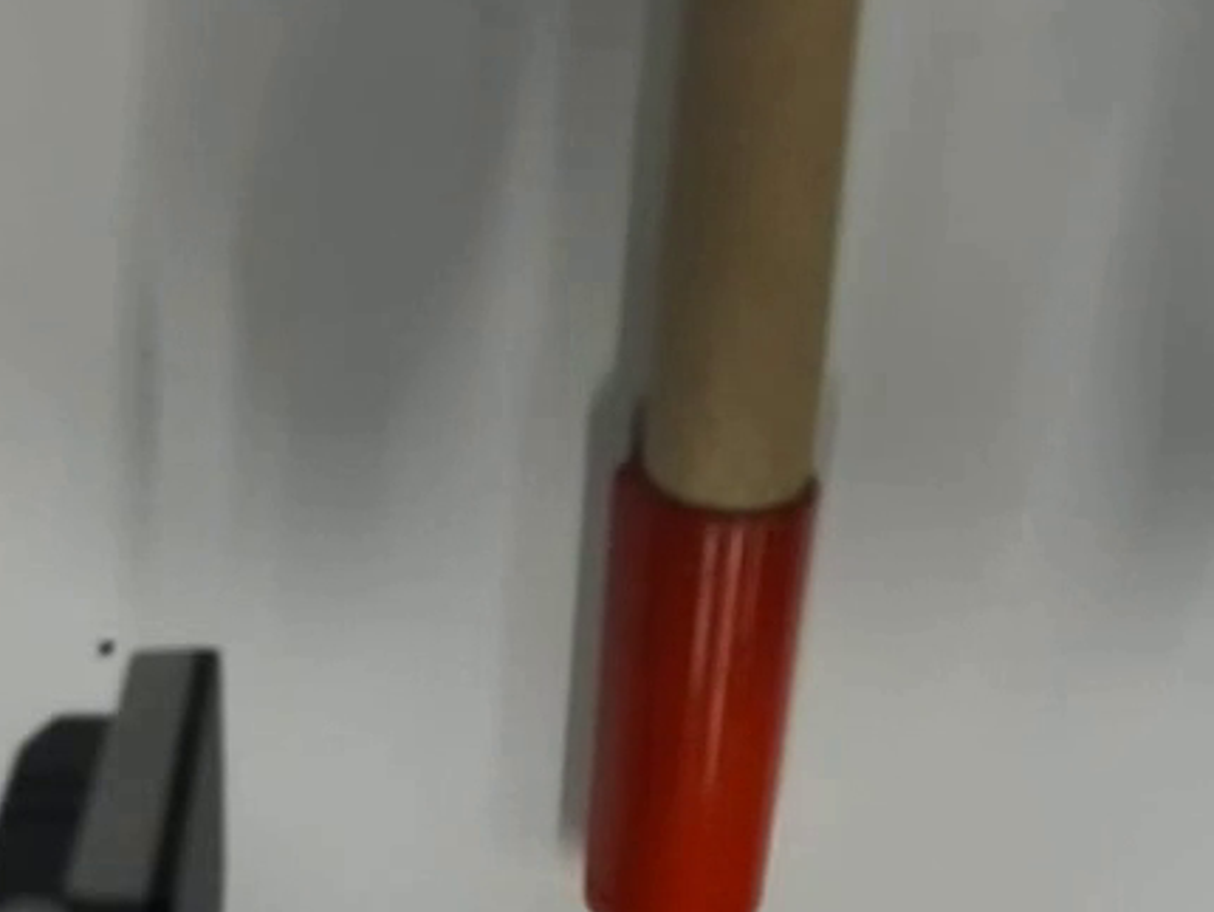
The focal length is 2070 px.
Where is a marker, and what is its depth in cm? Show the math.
Position in the image: (774, 32)
Opposite edges: (662, 197), (839, 218)
Apparent size = sqrt((839 - 662)^2 + (218 - 197)^2) = 178 px
True size: about 1.4 cm
Distance from the camera = focal length * true size / apparent size = 2070 * 1.4 / 178 = 16.3 cm
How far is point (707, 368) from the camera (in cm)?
16.8
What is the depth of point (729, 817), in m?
0.19
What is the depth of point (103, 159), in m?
0.17
